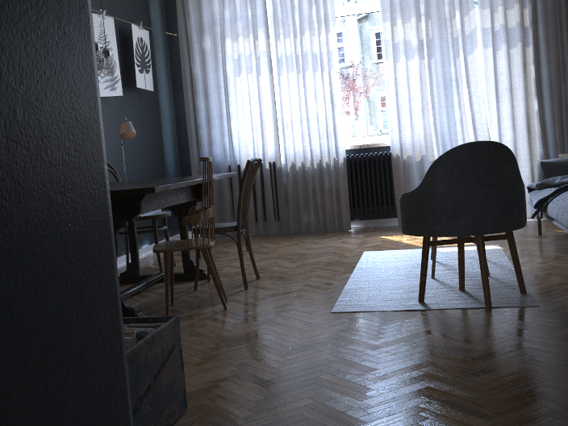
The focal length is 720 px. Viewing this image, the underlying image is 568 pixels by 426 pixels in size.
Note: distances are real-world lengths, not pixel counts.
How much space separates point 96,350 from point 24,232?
1.29 ft

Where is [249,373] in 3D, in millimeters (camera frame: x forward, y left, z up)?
(2780, 134, -622)

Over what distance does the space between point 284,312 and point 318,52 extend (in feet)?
12.6

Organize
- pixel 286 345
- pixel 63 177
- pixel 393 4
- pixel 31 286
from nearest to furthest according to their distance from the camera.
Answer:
pixel 31 286 < pixel 63 177 < pixel 286 345 < pixel 393 4

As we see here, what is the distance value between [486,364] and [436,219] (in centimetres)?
102

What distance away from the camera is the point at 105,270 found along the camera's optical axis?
1.72 meters

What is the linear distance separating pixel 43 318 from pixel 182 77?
19.9 ft

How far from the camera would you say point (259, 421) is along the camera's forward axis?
7.50 feet

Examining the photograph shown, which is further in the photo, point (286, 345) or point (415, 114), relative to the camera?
point (415, 114)

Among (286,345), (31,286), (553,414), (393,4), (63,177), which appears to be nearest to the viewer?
(31,286)

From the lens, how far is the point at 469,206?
350 cm

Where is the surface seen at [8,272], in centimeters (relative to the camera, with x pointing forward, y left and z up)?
(132, 52, -11)

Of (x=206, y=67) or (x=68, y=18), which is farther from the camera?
(x=206, y=67)

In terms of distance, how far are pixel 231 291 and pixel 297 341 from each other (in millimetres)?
1338

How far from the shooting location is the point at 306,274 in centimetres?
485

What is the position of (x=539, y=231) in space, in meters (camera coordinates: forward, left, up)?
(5.76, -2.01, -0.14)

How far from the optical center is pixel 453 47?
6682mm

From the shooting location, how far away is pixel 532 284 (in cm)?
399

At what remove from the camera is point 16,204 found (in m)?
1.36

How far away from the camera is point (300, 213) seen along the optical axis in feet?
23.4

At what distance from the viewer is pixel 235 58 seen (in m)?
7.13

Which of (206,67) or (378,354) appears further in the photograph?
(206,67)

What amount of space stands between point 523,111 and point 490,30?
0.81m
